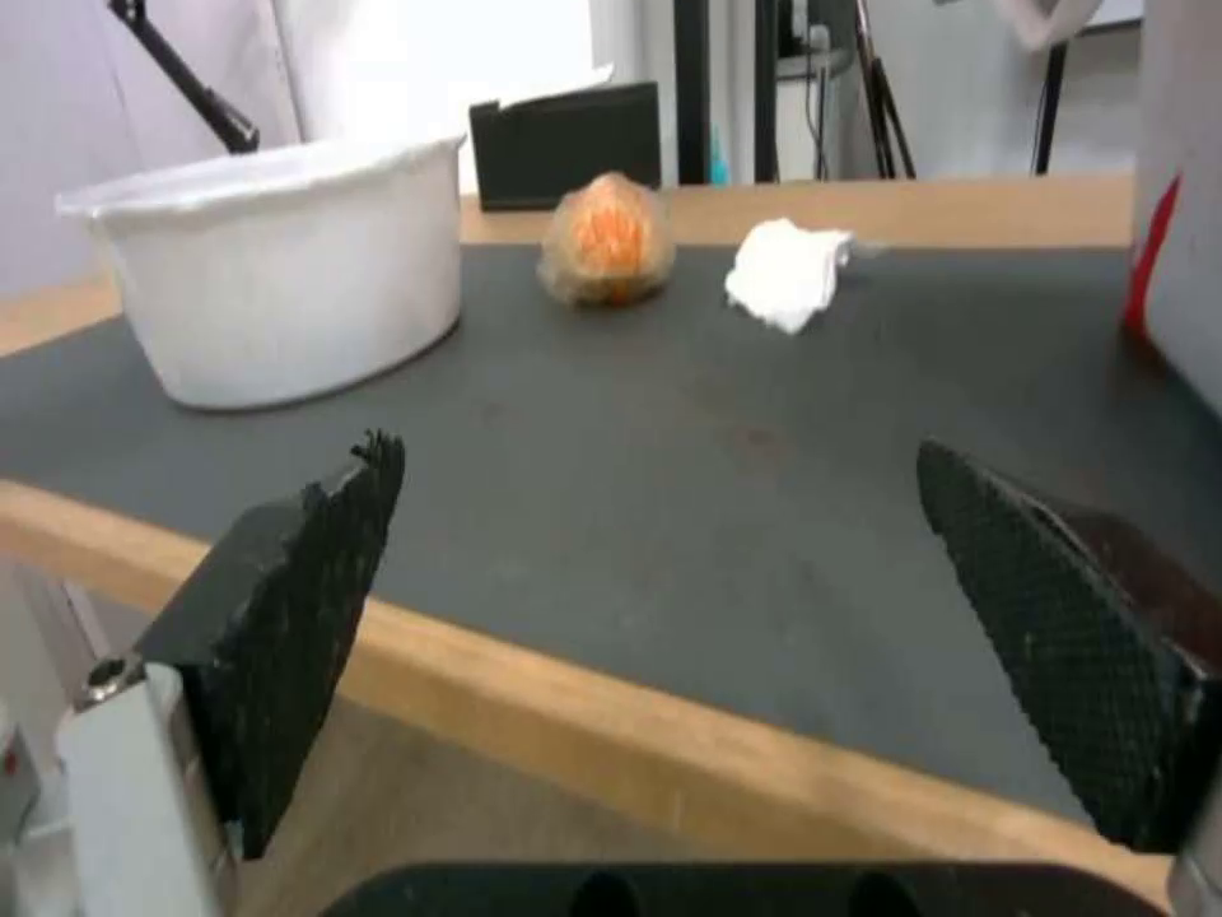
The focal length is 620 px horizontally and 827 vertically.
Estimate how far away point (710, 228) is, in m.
0.592
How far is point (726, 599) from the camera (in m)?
0.195
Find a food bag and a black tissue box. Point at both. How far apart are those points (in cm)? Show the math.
Food bag: pixel (609, 238), depth: about 40.2 cm
Black tissue box: pixel (567, 139), depth: about 69.0 cm
Offset across the image: about 16.5 cm
Depth offset = 69.0 - 40.2 = 28.8 cm
Distance = sqrt(offset across the image^2 + depth offset^2) = sqrt(16.5^2 + 28.8^2) = 33.2 cm
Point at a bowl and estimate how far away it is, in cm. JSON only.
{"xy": [275, 260], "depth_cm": 31.3}
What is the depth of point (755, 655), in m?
0.177
